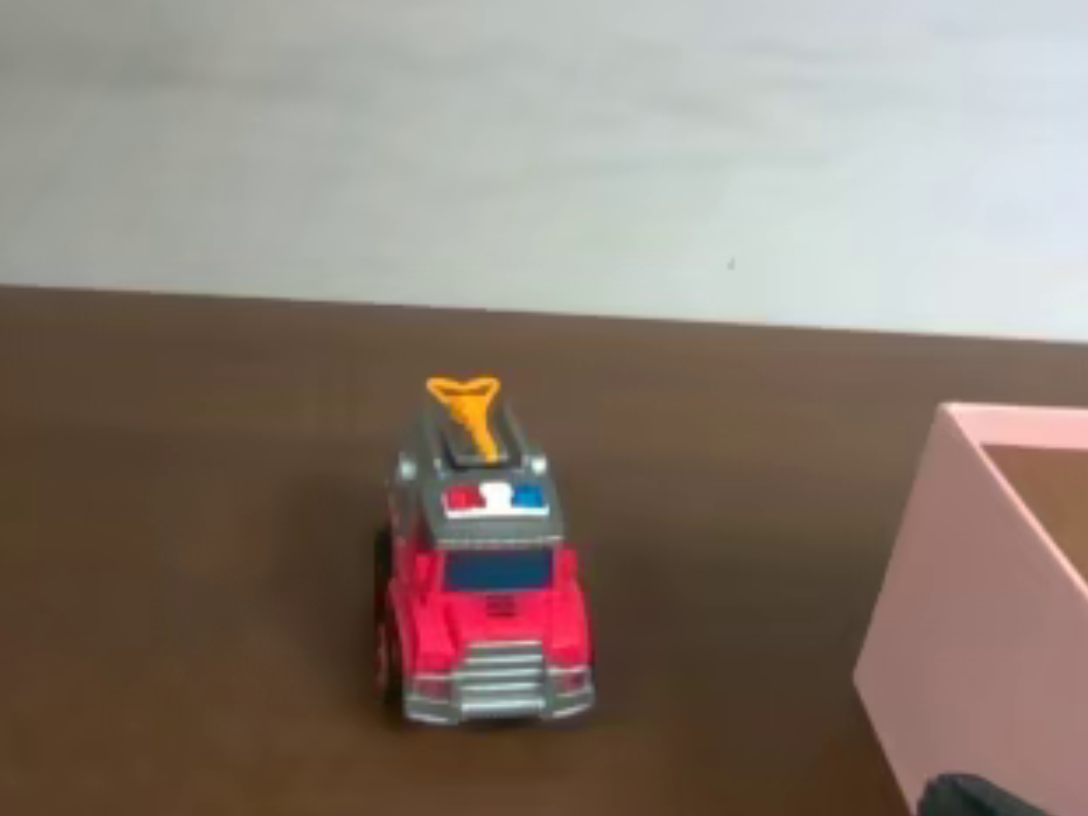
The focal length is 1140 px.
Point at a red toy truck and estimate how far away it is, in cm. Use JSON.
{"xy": [488, 635], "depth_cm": 33.4}
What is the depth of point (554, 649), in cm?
33.6
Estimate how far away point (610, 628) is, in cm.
38.9
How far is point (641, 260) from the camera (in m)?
0.607
